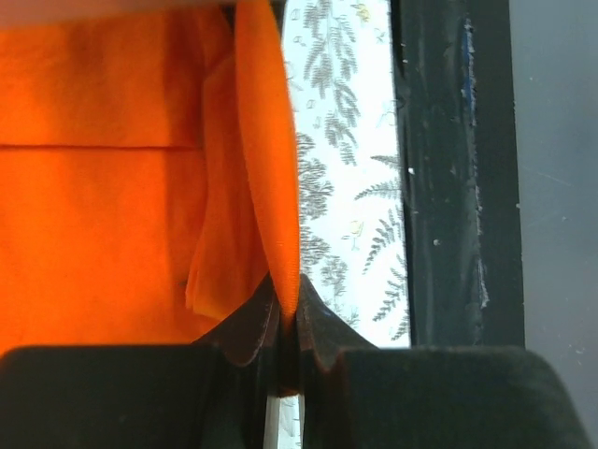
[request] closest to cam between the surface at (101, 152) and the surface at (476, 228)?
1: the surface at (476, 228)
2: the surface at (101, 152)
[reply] 2
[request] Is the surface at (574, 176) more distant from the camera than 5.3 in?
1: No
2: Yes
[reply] 2
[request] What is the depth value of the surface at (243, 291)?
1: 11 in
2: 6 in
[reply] 2
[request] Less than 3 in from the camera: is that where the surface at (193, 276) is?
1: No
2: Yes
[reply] 1
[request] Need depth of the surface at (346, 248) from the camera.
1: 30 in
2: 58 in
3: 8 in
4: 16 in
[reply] 3
